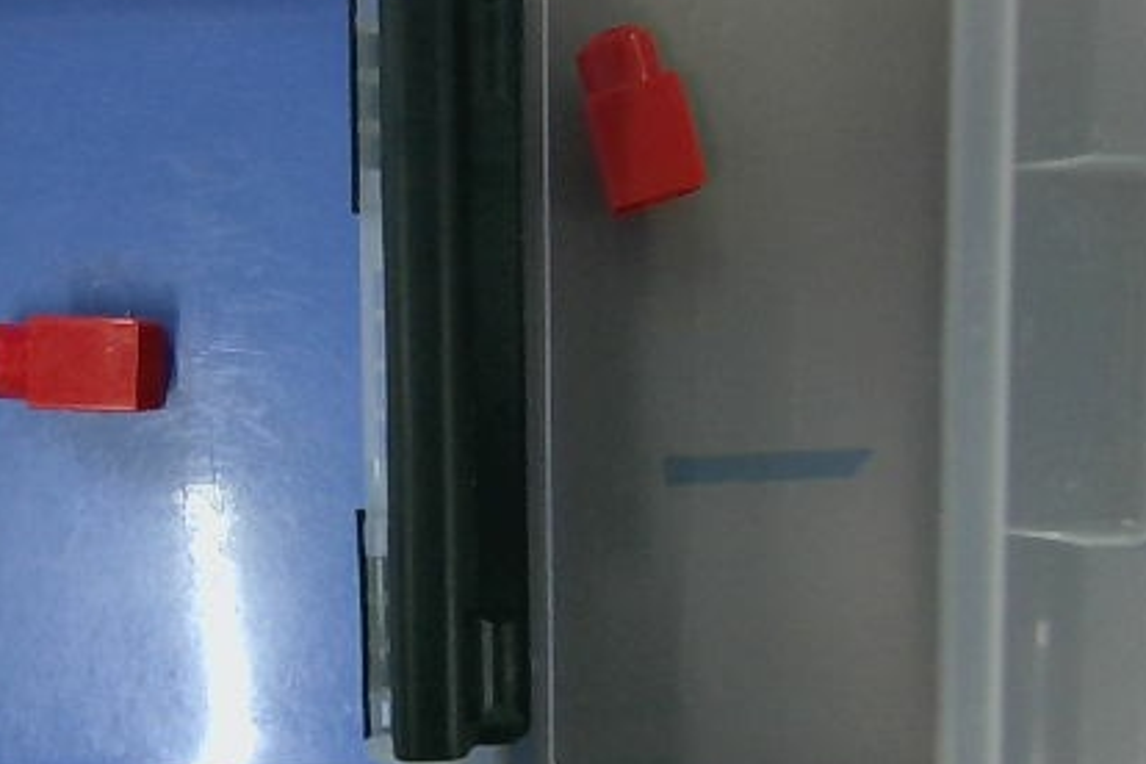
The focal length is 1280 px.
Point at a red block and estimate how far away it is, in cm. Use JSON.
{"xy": [53, 361], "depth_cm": 42.9}
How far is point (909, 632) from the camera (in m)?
0.459
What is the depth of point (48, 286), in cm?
45.9
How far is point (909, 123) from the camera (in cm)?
44.7
